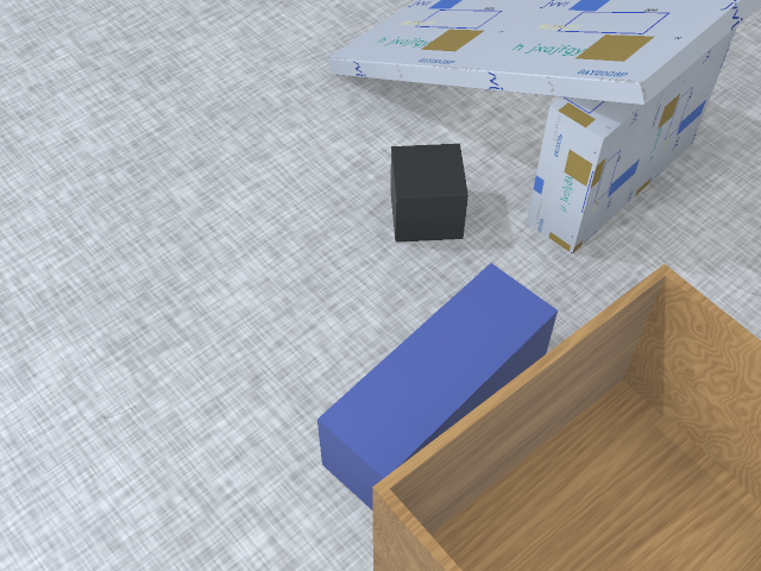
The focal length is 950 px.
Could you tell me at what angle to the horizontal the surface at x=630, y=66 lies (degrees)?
28
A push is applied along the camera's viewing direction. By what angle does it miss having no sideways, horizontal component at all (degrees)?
36
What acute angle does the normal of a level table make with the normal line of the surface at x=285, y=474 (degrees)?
0
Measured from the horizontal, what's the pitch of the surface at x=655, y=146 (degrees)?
90
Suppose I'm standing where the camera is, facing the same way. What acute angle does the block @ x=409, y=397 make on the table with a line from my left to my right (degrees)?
46
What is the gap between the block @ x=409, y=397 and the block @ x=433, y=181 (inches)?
2
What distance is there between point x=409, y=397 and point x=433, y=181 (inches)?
5
